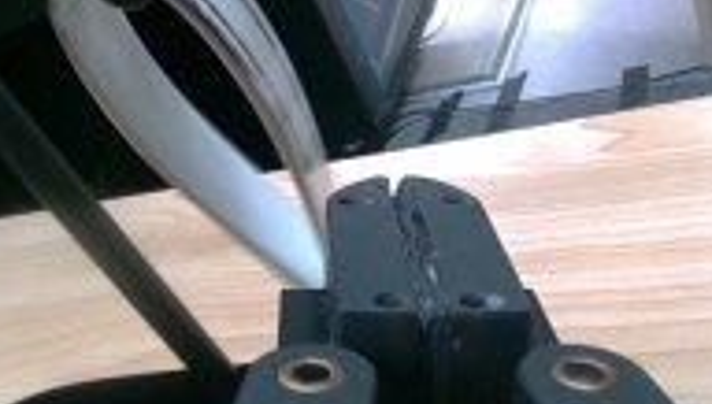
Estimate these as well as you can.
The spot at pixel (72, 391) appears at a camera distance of 29.9 cm.
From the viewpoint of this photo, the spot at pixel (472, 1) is 206.9 cm away.
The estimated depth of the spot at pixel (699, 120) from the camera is 32.3 cm.
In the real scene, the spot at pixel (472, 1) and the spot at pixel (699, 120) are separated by 181.8 cm, point to point.
